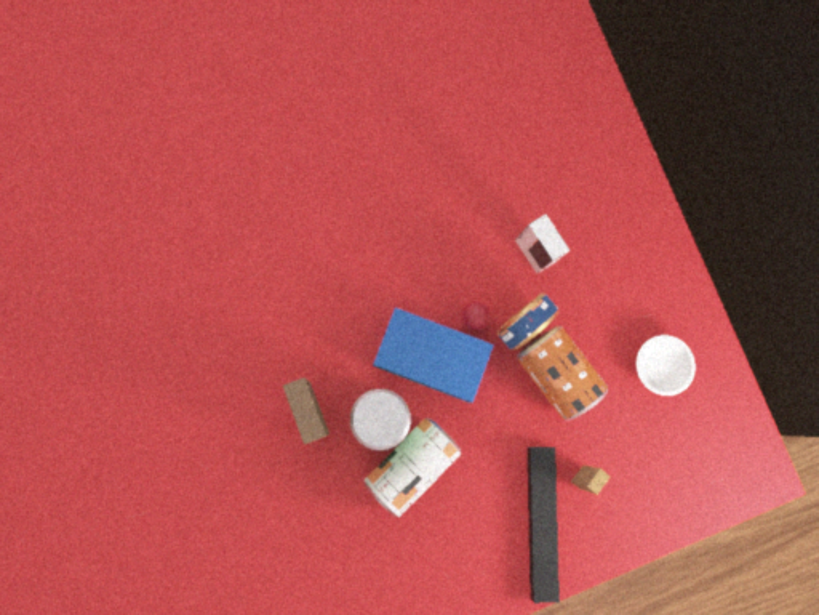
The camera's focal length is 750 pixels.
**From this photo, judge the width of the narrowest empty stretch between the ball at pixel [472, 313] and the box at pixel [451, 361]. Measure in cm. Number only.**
1.2

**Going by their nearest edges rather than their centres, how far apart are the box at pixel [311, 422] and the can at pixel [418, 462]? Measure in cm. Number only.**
7.4

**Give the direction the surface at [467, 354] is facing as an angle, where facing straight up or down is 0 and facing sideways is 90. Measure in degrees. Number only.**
0

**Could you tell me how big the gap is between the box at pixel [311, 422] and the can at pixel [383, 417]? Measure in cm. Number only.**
3.1

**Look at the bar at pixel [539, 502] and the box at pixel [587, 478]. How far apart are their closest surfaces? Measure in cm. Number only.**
2.5

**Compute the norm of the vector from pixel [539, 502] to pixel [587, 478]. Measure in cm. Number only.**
7.3

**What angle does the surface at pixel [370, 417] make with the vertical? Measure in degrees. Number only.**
90

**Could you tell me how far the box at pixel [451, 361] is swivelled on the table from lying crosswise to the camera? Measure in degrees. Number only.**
21

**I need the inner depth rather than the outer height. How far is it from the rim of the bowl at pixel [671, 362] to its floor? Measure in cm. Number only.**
2.2

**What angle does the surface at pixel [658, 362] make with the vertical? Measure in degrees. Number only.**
90

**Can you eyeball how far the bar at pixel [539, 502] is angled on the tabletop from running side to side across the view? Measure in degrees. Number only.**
90

